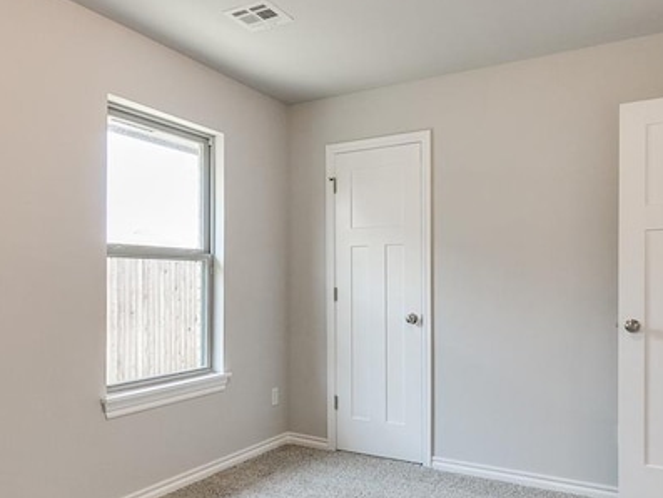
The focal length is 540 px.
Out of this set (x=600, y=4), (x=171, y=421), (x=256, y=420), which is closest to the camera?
(x=600, y=4)

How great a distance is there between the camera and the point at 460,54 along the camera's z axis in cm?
311

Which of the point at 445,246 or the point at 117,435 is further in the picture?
the point at 445,246

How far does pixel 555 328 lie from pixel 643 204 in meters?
0.80

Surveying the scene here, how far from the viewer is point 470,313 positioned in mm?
3210

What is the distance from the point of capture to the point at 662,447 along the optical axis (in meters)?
2.44

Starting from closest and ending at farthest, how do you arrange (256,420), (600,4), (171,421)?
1. (600,4)
2. (171,421)
3. (256,420)

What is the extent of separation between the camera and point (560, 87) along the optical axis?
3.03m

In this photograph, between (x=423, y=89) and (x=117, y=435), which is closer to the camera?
(x=117, y=435)

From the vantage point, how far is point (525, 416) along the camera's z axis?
298 cm

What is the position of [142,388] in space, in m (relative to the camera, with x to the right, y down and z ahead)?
(-1.01, 0.76, 2.93)

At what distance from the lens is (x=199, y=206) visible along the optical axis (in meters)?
3.47

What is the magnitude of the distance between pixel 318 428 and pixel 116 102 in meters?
2.42

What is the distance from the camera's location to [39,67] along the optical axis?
253 cm

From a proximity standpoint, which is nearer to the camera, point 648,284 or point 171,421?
point 648,284

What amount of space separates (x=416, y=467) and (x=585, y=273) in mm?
1559

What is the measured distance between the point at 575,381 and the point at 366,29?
217 centimetres

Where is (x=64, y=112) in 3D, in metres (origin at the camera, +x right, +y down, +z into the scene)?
(-1.20, -0.60, 2.61)

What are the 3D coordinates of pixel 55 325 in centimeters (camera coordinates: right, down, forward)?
(-124, 35, 251)

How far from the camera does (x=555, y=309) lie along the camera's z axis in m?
2.95

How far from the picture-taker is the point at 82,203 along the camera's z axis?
2.66 m

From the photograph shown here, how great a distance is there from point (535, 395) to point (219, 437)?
6.31 feet

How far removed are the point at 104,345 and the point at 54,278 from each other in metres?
0.41
